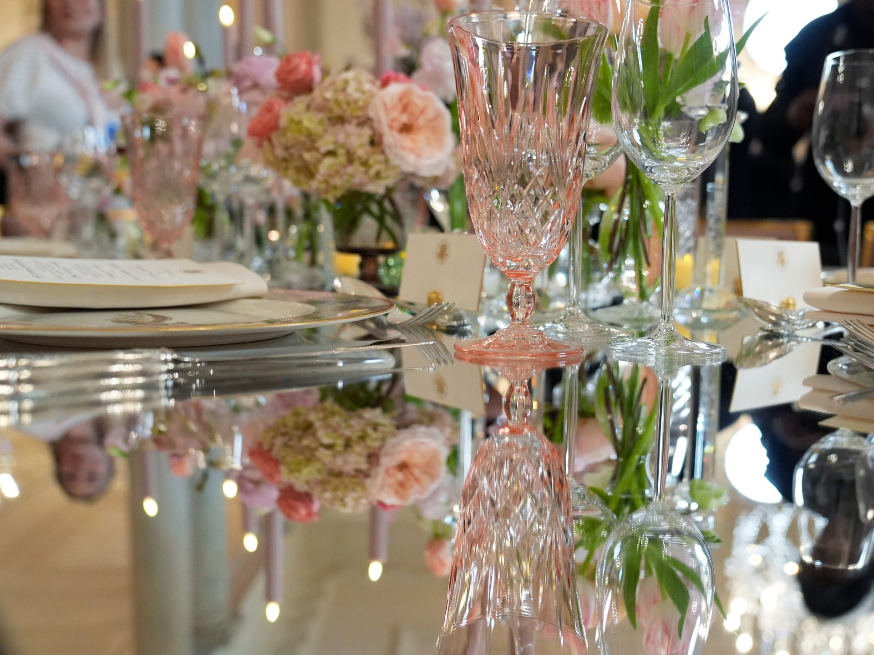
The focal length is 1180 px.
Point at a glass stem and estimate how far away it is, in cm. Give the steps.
Location: (669, 258)
Edge pixels: (665, 325), (671, 190)
Span in pixels = √((671 - 665)² + (325 - 190)²) = 135 px
True span ≈ 8.3 cm
Depth = focal length × true span / span in pixels = 1180 × 8.3 / 135 = 72.5 cm
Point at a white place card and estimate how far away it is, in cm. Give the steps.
Location: (773, 270)
Edge pixels: (723, 266), (821, 274)
Span in pixels = √((821 - 723)² + (274 - 266)²) = 98 px
True span ≈ 7.4 cm
Depth = focal length × true span / span in pixels = 1180 × 7.4 / 98 = 89.1 cm
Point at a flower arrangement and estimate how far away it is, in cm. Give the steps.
Location: (353, 140)
Edge pixels: (265, 100), (453, 175)
Span in pixels = √((453 - 265)² + (175 - 100)²) = 202 px
True span ≈ 16.8 cm
Depth = focal length × true span / span in pixels = 1180 × 16.8 / 202 = 98.1 cm
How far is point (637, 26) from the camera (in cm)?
70.1
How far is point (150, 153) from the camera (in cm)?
96.3
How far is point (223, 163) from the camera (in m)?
1.223
